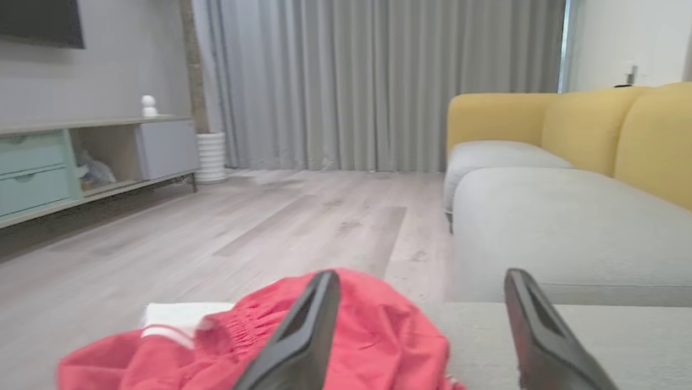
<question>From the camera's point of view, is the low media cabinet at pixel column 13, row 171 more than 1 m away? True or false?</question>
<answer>True</answer>
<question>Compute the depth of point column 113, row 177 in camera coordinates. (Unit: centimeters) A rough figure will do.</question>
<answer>252 cm</answer>
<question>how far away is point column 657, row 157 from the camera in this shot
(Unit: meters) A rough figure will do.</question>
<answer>1.16 m</answer>
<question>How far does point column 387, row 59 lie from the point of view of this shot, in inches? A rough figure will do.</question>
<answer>142 in</answer>
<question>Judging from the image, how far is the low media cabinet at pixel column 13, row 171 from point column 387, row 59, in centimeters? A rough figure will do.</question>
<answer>264 cm</answer>
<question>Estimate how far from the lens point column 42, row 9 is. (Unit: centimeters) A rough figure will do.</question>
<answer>227 cm</answer>
